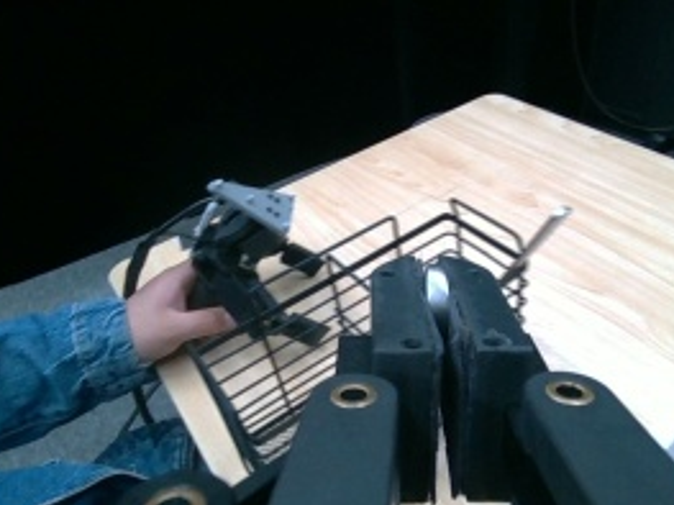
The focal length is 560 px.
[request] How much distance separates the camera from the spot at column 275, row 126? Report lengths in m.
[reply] Somewhere near 1.582 m.
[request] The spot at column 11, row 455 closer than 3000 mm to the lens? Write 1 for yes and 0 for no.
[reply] 1
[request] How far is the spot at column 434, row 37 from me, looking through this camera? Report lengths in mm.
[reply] Somewhere near 1652 mm.
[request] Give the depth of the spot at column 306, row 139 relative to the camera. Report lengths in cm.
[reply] It's 165.0 cm away.
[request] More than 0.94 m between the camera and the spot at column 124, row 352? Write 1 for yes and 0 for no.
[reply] 0
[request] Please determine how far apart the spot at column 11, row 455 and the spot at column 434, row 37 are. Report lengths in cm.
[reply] Just about 155.2 cm.
